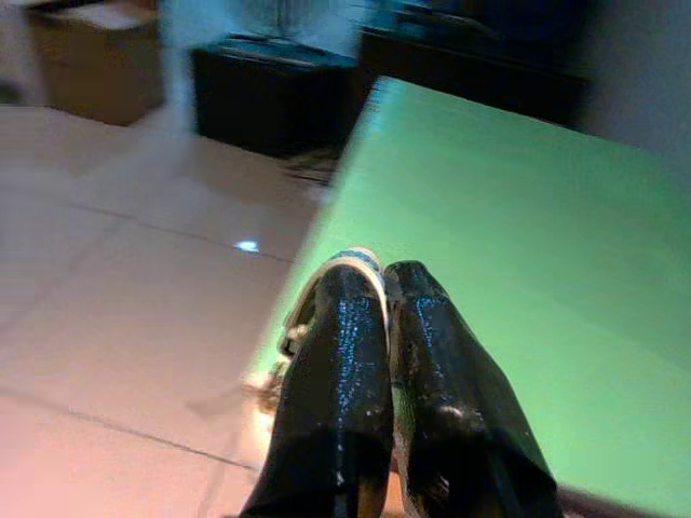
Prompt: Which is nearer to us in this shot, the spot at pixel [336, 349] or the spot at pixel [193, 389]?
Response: Pretty sure it's the spot at pixel [336, 349].

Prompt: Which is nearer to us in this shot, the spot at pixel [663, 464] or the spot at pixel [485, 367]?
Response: Pretty sure it's the spot at pixel [485, 367].

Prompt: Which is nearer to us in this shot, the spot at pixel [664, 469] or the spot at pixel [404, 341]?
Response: Pretty sure it's the spot at pixel [404, 341].

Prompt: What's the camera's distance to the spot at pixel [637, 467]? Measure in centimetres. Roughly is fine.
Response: I'd say 25 centimeters.

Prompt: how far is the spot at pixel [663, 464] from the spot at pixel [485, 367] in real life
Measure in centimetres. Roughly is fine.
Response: Best guess: 28 centimeters.

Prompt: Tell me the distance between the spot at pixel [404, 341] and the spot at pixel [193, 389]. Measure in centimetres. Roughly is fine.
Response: Estimated: 86 centimeters.

